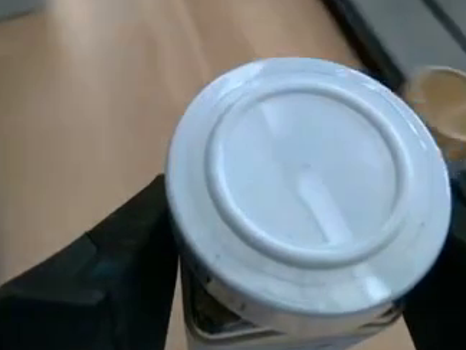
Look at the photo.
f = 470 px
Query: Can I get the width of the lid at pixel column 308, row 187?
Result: Around 4.3 centimeters, I'd say.
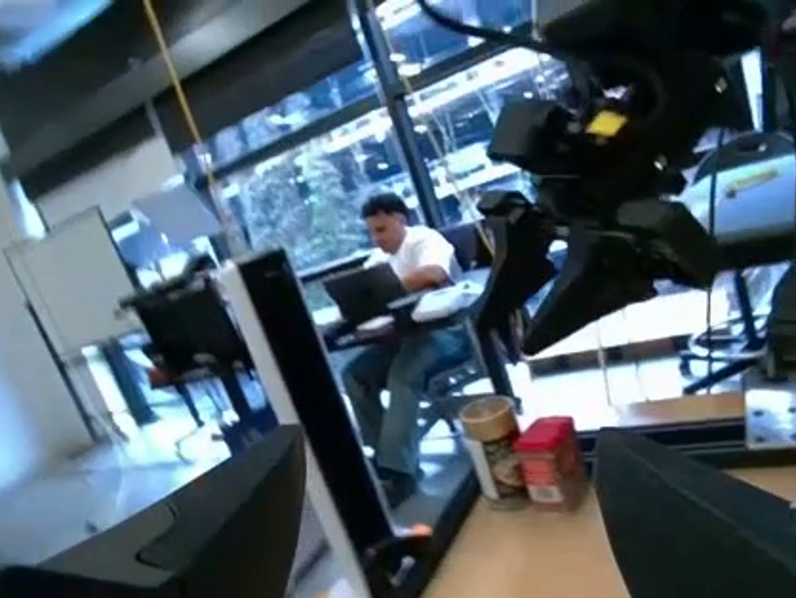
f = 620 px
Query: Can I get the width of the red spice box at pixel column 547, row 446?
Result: Around 6.3 centimeters, I'd say.
